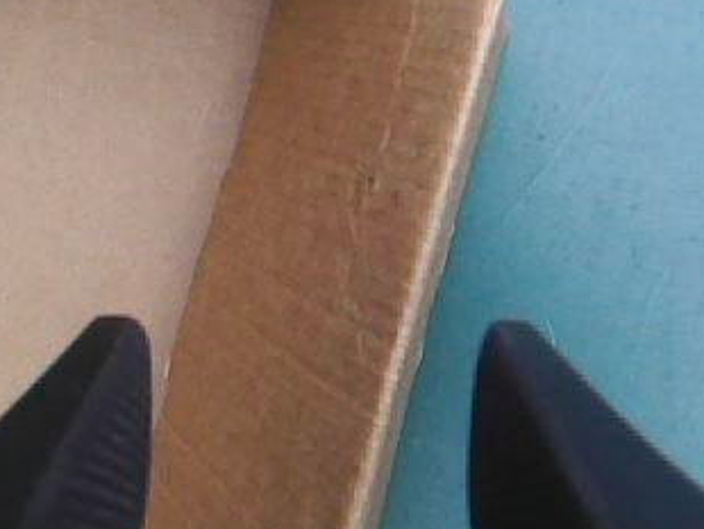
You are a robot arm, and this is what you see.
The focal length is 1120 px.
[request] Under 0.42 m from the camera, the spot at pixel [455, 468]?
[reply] Yes.
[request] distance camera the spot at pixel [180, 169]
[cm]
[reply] ~32.4 cm.
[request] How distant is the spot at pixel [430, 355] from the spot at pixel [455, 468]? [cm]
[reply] ~3.1 cm.
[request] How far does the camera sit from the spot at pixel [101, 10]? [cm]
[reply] ~32.6 cm.
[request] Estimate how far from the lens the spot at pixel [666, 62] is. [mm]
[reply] ~314 mm.
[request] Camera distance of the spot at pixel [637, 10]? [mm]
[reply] ~314 mm.
